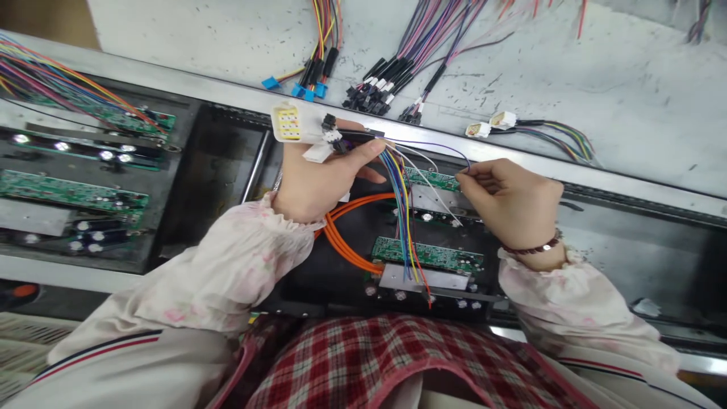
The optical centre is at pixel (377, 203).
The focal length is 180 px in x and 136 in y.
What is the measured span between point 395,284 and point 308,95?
0.35 meters

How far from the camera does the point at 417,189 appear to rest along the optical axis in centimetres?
22.0

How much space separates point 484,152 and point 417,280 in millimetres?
250

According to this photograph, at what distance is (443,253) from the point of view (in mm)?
258

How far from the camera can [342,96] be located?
264 millimetres

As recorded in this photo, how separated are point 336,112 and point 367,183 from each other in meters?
0.13

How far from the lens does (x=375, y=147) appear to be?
16.2 centimetres

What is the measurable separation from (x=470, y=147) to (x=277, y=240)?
0.28 m

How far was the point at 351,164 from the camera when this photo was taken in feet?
0.46

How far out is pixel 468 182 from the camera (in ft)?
0.65

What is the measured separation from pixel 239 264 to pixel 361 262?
0.440ft

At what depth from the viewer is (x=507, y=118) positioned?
25.6cm

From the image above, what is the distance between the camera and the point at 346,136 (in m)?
0.16

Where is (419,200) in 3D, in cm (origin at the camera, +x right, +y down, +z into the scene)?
(5.2, -0.5, 22.1)

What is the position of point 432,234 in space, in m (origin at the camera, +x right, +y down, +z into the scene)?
(0.079, 0.059, 0.254)

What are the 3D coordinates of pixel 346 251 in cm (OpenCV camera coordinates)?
(-3.9, 8.2, 22.8)

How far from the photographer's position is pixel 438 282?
228 millimetres

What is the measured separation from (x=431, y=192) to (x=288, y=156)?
16.2cm
